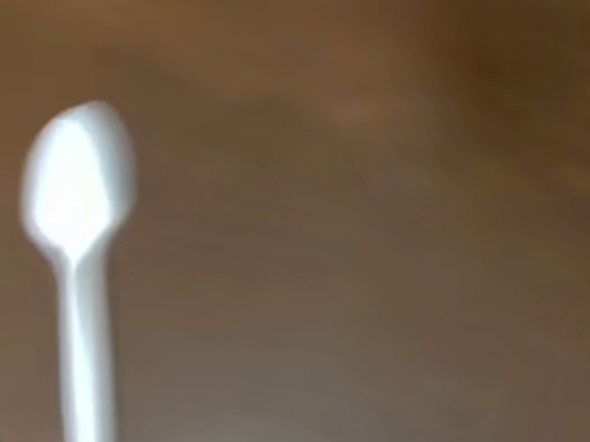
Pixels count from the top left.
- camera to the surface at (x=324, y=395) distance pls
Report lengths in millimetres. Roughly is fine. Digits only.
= 359
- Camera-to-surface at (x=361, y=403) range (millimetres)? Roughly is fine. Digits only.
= 357
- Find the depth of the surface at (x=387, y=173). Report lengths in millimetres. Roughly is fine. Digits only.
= 366
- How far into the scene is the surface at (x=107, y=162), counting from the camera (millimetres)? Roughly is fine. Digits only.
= 380
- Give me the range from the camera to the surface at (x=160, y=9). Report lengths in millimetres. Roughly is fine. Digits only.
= 386
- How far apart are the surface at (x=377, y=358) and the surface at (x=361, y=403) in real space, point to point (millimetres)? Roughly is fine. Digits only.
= 19
